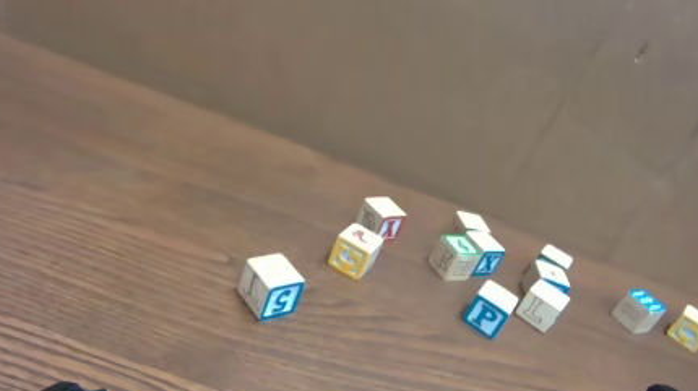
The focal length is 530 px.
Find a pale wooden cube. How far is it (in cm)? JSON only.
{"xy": [271, 286], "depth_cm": 34.0}
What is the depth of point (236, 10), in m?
0.57
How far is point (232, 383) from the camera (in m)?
0.30
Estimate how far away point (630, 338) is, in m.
0.51
